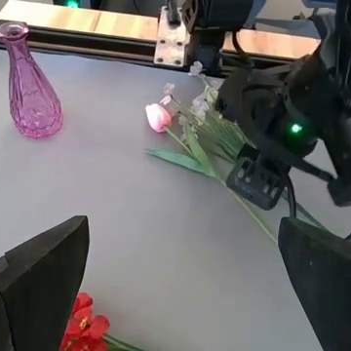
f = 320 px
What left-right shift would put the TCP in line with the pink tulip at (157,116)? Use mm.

14 millimeters to the left

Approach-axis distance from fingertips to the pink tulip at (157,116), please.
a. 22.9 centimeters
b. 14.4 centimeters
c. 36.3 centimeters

c

